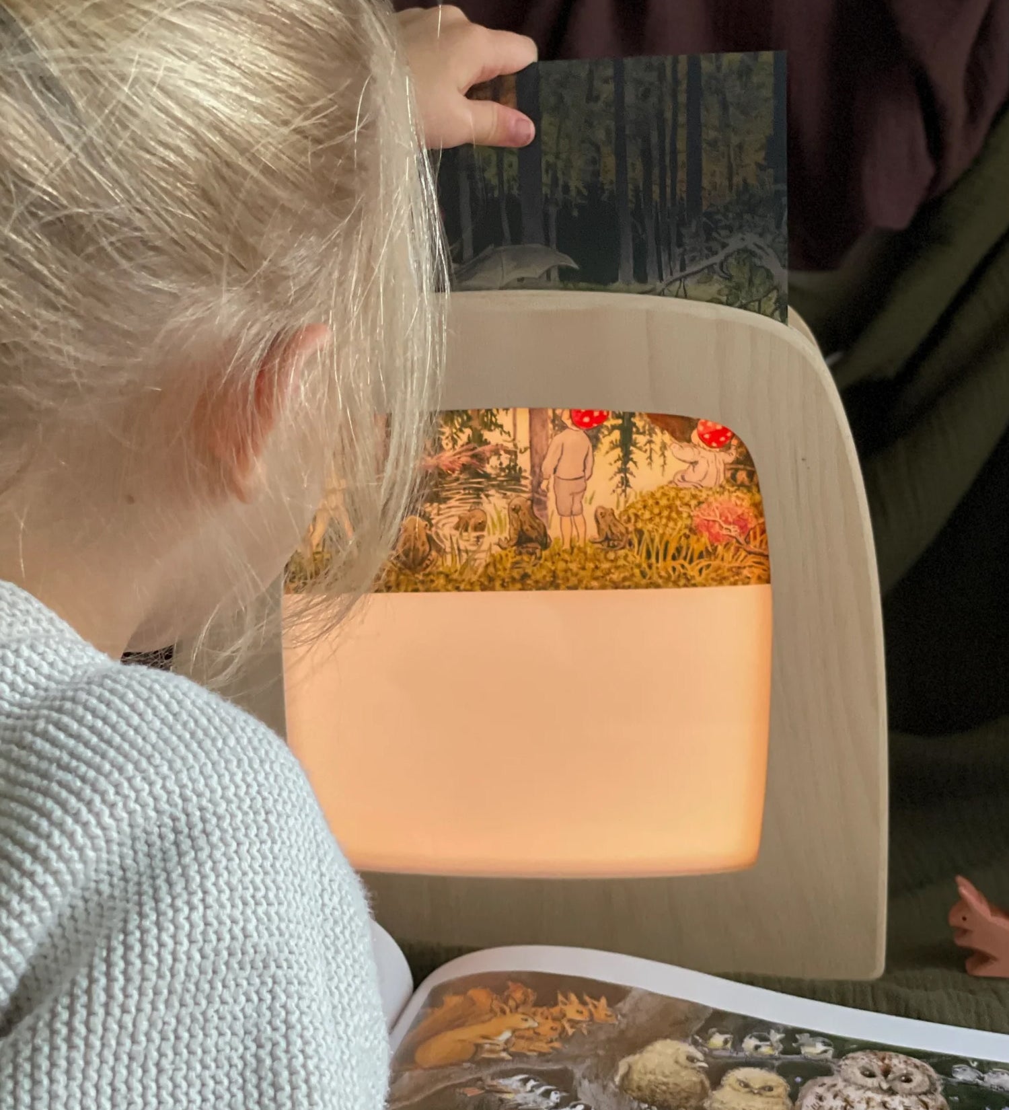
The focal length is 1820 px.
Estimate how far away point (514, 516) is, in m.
0.787
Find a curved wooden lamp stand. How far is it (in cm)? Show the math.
Position in the image: (812, 642)
Opposite edges: (673, 303), (739, 969)
Apparent size = sqrt((739 - 673)^2 + (969 - 303)^2) = 669 px
Physical size: about 28.5 cm
Depth = focal length * physical size / apparent size = 1820 * 28.5 / 669 = 77.5 cm
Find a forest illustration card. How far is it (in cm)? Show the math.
Position in the image: (631, 182)
Opposite edges: (442, 206), (785, 165)
Apparent size = sqrt((785 - 442)^2 + (206 - 165)^2) = 345 px
Physical size: about 13.7 cm
Depth = focal length * physical size / apparent size = 1820 * 13.7 / 345 = 72.3 cm
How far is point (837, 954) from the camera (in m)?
0.811
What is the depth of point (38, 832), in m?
0.530
